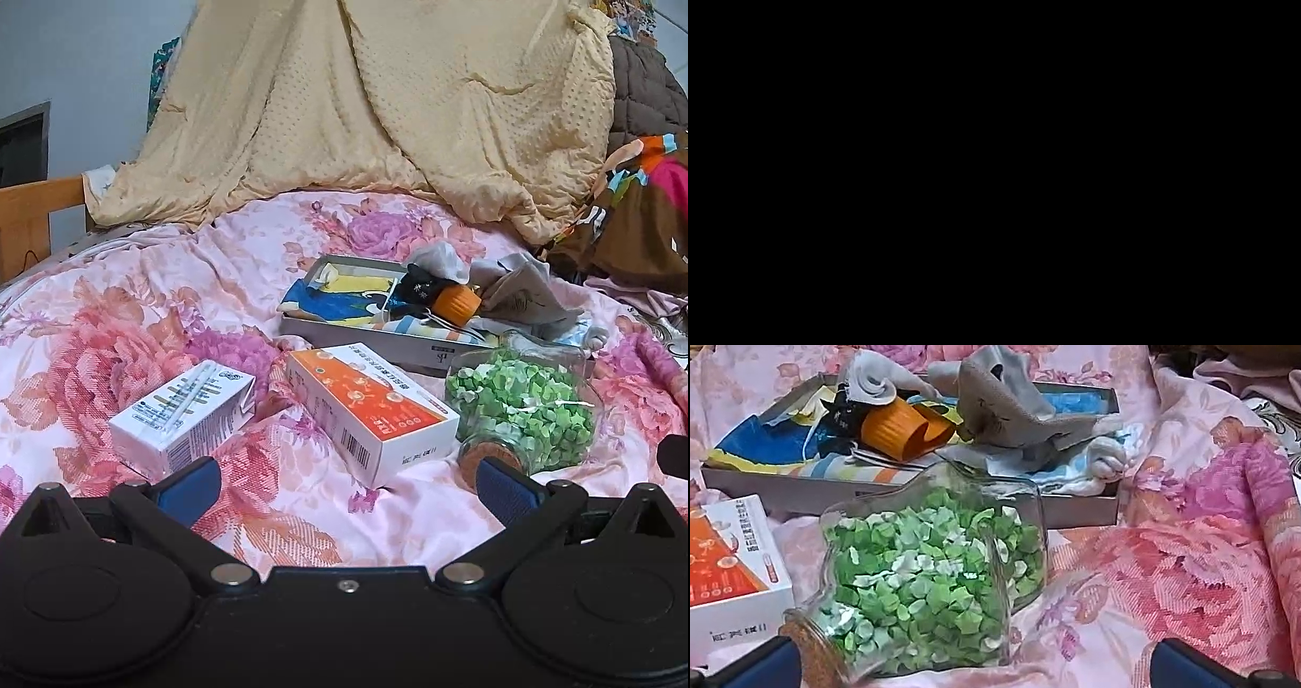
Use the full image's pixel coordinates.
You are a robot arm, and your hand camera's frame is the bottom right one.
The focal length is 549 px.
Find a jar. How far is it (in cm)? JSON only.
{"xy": [933, 581], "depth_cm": 28.5}
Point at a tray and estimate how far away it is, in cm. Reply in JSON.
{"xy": [784, 491], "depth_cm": 41.2}
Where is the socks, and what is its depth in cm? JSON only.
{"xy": [1007, 404], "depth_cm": 35.7}
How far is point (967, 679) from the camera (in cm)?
26.9
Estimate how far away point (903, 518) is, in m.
0.331
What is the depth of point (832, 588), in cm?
29.0
